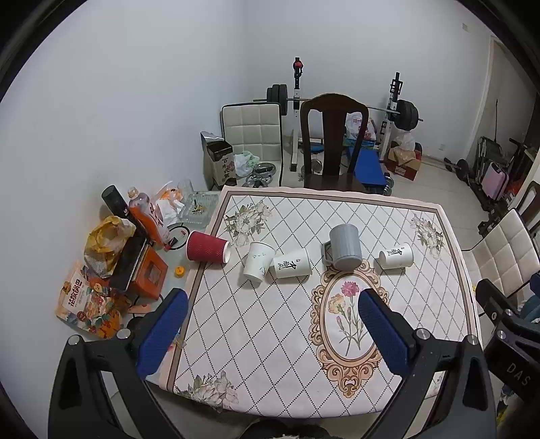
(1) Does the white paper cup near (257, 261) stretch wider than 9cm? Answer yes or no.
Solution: no
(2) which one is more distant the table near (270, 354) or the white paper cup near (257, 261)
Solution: the white paper cup
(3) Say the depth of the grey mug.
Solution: 48.9cm
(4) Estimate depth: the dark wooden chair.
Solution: 114.6cm
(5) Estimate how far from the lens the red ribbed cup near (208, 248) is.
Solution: 52.3cm
